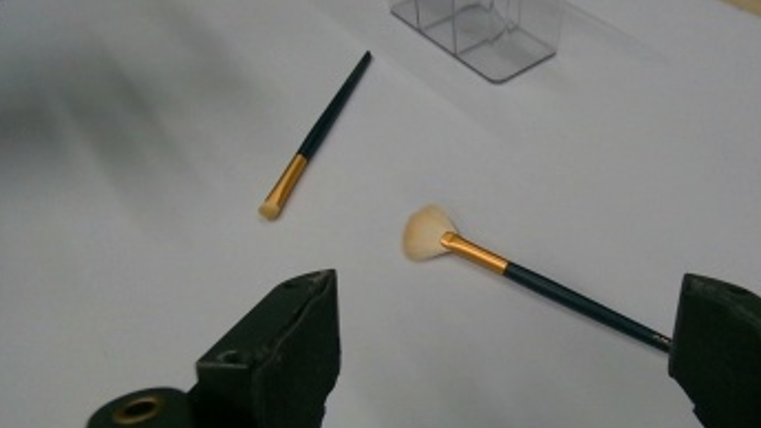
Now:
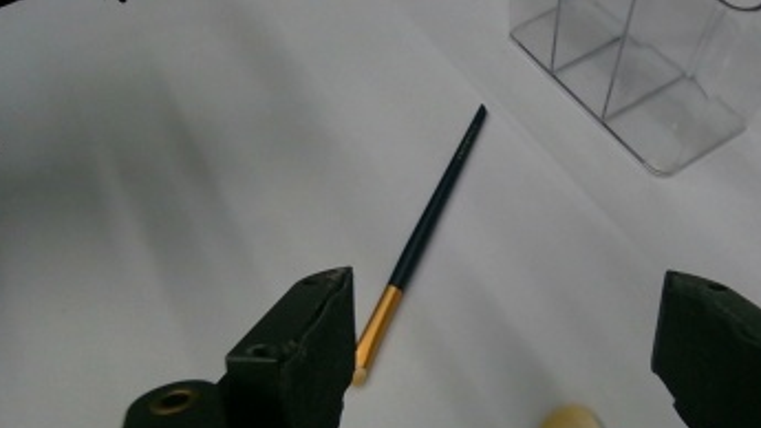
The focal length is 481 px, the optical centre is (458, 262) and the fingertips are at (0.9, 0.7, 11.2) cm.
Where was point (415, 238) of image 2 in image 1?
[318, 125]
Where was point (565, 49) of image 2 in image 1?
[427, 15]
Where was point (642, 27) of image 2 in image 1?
out of view
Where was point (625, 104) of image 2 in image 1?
[471, 45]
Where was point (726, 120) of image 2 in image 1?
[542, 49]
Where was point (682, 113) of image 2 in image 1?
[512, 48]
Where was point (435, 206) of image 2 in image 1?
[333, 107]
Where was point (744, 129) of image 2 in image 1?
[554, 54]
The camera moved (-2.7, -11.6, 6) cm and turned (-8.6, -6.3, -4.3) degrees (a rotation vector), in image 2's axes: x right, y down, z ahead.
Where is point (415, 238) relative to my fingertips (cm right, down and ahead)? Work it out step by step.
Match in image 1: (318, 125)
Lens distortion: small
With the camera's turn undone = (318, 125) rotated by (8.6, 6.3, 4.3) degrees = (381, 39)
Parallax in y = 39 - 238 = -199 px
Pixels from centre = 39 - 262 = -223 px
Depth = (focal length * move down - pixels from centre * move ahead) / parallax = (481 * (-11.6) - (-223) * 6) / (-199) = (-5579.6 - (-1338)) / (-199) = -4241.6 / (-199) = 21.3 cm
Right of the camera = (x - centre x) * depth / focal length = (415 - 458) * 21.3 / 481 = -1.9 cm
Down from the camera = (y - centre y) * depth / focal length = (238 - 262) * 21.3 / 481 = -1.1 cm
Offset = (right, down, depth) - fingertips = (-1.9, -1.1, 21.3) - (0.9, 0.7, 11.2) = (-2.8, -1.8, 10.1) cm
Between the fingers? no
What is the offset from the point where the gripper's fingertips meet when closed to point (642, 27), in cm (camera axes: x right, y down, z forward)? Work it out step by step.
Match in image 1: out of view, so can't triangulate
Depth by eye: about 18.1 cm
Right of the camera = (x - centre x) * depth / focal length = (642 - 458) * 18.1 / 481 = 6.9 cm
Down from the camera = (y - centre y) * depth / focal length = (27 - 262) * 18.1 / 481 = -8.8 cm
Offset = (right, down, depth) - fingertips = (6.9, -8.8, 18.1) - (0.9, 0.7, 11.2) = (6.0, -9.5, 6.9) cm
Between the fingers? no
